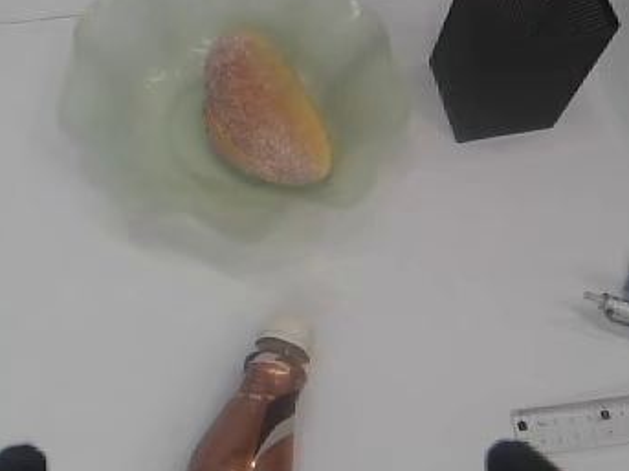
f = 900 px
> What distance is point (87, 149) from the camera at in inches? Leave out the unit.
21.7
> What's the camera depth reading for point (244, 378) in inches? Leave out the unit.
19.9
> what is distance between point (525, 259) and point (178, 468)
[inches] Leave out the unit.
10.3
> How much distance separates the camera from point (178, 468) in inches? Leave out the unit.
20.3
> How far away does point (373, 284) sit from the point where this was shot in inches? Leave out the unit.
22.9
> Is it the case that point (525, 259) is closer to the camera than point (296, 319)? Yes or no?
No.
> In three-dimensional space, how far apart are point (373, 284) and point (22, 158) in inches? Leave out the unit.
9.7
> How far apart are point (87, 149) and point (296, 319) in real space, point to point in inches? Leave out the unit.
6.6
